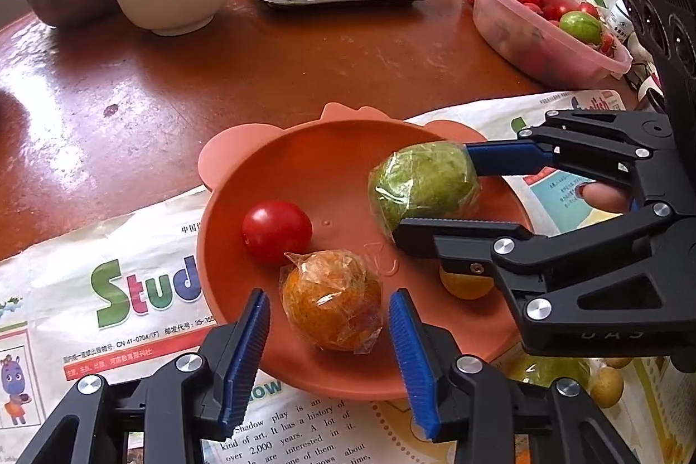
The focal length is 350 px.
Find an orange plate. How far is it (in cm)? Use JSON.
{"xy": [317, 164], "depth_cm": 17.4}
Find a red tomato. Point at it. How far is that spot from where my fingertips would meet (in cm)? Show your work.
Where the fingertips would meet: at (327, 307), depth ≈ 13.1 cm
Red tomato: at (273, 227), depth ≈ 14.0 cm
Forward = object depth − fingertip depth = 14.0 − 13.1 = 0.9 cm
Right of the fingertips ≈ -2.2 cm
Down from the fingertips ≈ -3.1 cm
Straight-line distance = √(forward² + right² + down²) = √(0.9² + (-2.2)² + (-3.1)²) = 3.9 cm
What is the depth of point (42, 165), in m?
0.171
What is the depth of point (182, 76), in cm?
22.3
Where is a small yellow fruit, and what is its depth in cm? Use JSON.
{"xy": [468, 288], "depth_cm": 14.5}
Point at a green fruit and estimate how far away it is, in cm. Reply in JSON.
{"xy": [583, 25], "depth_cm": 22.6}
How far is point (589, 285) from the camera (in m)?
0.074
